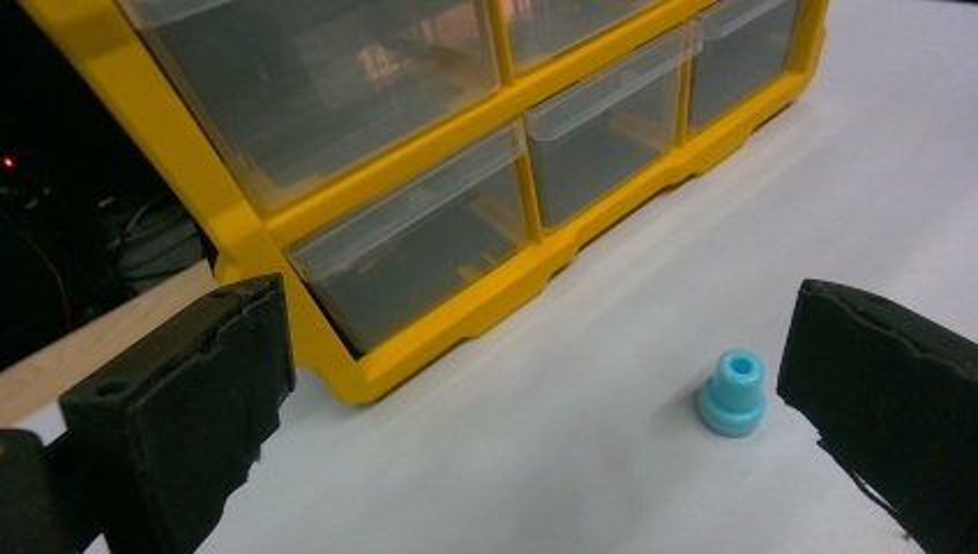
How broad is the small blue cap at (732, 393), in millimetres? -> roughly 25 mm
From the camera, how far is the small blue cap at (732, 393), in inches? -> roughly 7.9 in
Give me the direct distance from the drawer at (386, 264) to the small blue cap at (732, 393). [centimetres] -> roughly 15.8 cm
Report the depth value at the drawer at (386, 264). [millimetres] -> roughly 232 mm
